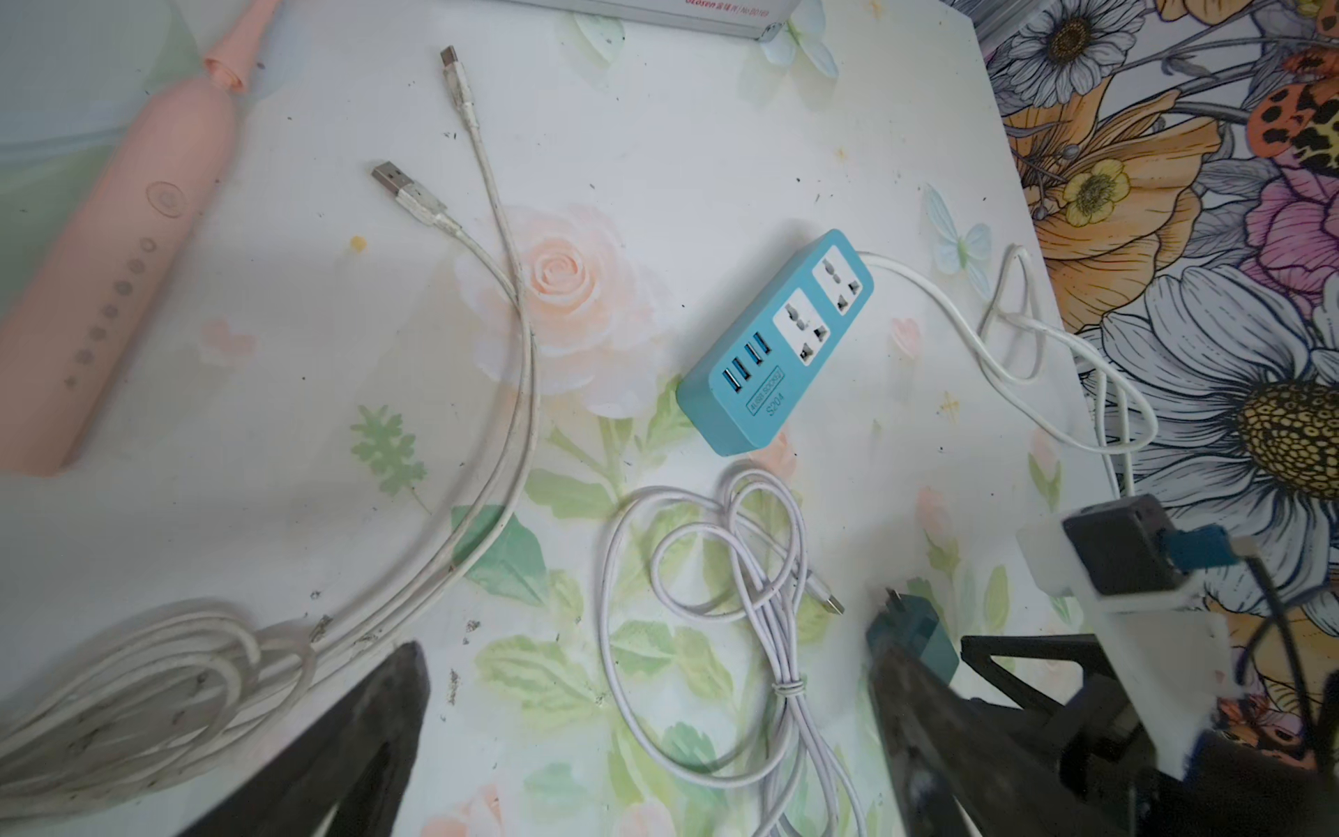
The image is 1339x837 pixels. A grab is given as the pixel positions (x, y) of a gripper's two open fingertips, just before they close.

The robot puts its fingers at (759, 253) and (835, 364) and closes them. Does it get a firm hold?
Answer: Yes

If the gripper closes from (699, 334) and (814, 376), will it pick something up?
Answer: Yes

